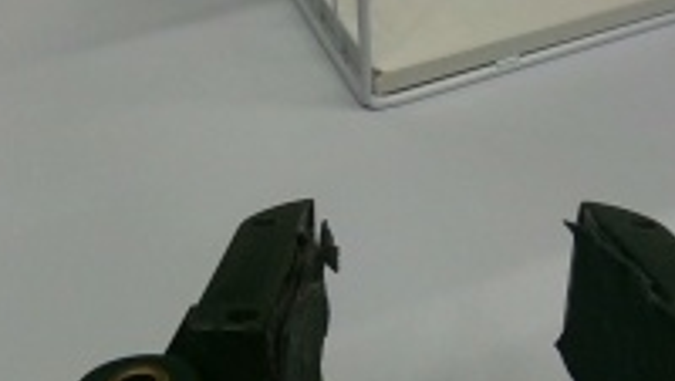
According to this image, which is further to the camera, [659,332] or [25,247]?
[25,247]

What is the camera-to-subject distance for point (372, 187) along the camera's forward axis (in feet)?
0.78

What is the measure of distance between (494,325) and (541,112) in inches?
3.57

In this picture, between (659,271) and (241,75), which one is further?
(241,75)

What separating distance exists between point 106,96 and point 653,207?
197 mm

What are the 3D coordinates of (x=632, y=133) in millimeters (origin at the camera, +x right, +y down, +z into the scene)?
(101, -19, 246)

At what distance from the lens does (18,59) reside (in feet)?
0.98

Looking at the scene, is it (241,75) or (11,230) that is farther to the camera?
(241,75)

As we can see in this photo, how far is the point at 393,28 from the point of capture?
27.5cm

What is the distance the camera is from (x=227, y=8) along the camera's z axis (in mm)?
314

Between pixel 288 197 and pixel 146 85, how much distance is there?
0.271ft

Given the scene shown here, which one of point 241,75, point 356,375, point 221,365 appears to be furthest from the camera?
point 241,75

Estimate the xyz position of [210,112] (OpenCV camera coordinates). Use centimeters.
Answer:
(-4.5, -2.8, 26.9)

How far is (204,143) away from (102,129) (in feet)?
0.13

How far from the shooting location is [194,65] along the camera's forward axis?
0.949ft

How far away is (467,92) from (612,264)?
18.3 centimetres

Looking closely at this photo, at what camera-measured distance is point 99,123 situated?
0.27m

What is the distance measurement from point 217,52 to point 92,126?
2.24 inches

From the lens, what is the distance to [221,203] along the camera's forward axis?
0.783ft

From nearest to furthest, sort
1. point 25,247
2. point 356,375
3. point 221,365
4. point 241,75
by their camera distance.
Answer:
point 221,365
point 356,375
point 25,247
point 241,75

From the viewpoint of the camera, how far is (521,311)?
20.2cm

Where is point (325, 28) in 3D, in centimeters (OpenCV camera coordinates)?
(-0.4, -6.3, 29.2)

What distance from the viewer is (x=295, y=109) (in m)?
0.27
